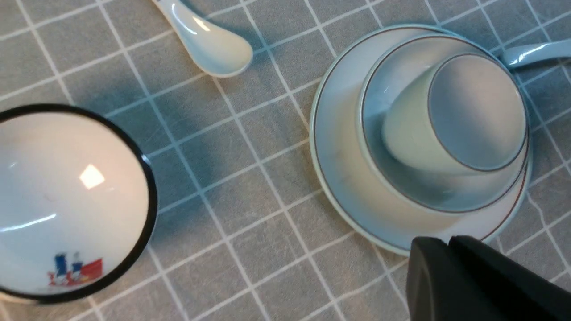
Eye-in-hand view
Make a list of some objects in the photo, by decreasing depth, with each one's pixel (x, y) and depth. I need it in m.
- white ceramic spoon: [518, 56], 0.343 m
- white plate: [393, 227], 0.295 m
- white plate: [402, 64], 0.285 m
- white ceramic spoon: [219, 52], 0.284 m
- white bowl with black rim: [394, 72], 0.284 m
- white bowl: [78, 195], 0.252 m
- white cup: [465, 114], 0.240 m

